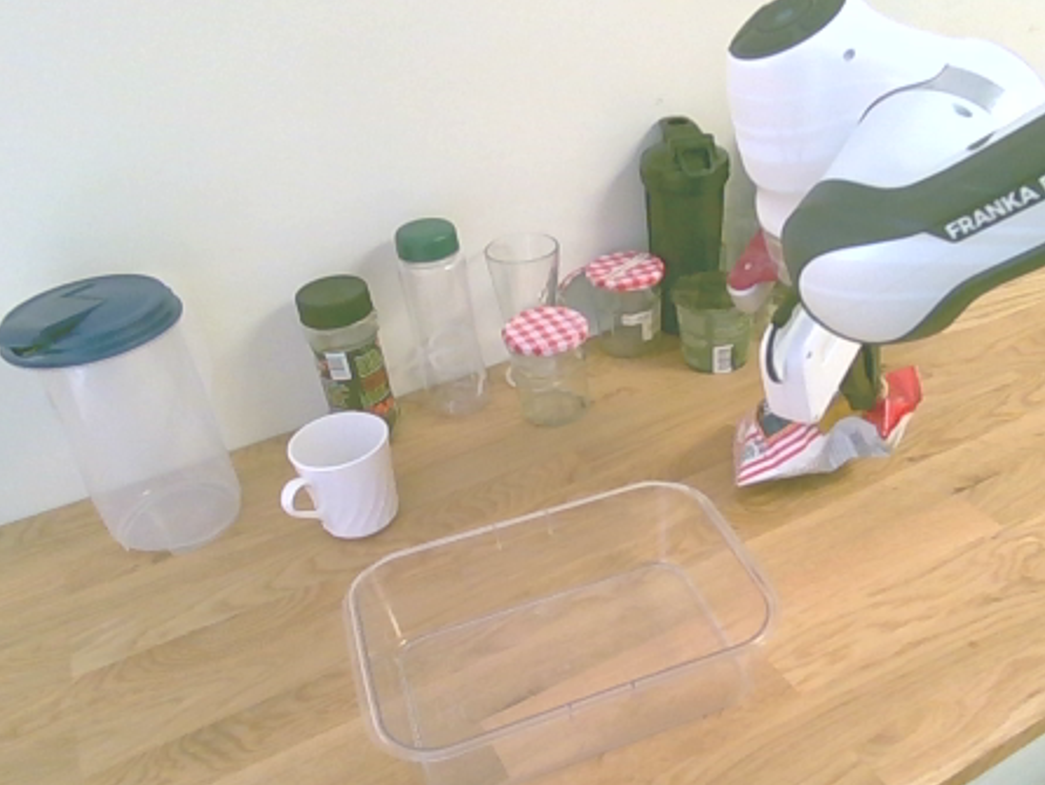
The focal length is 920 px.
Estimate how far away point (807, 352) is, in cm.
60.4
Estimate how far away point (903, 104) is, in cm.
47.5
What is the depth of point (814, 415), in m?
0.640
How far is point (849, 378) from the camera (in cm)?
72.1
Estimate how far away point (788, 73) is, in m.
0.491
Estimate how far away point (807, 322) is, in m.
0.608
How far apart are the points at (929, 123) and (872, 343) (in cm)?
11.2
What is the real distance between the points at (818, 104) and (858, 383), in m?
0.268
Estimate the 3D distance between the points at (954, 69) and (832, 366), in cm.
21.8
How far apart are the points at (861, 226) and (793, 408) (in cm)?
21.4
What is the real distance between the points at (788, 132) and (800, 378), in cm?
16.2
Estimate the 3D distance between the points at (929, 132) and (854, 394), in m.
0.311
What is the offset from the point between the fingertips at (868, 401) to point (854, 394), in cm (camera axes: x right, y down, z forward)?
-1.7, -0.4, -2.1
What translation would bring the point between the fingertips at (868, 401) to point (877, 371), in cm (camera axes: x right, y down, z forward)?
-0.1, -2.2, -3.2
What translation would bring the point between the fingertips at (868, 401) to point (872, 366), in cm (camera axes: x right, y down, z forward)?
-0.8, -2.5, -4.3
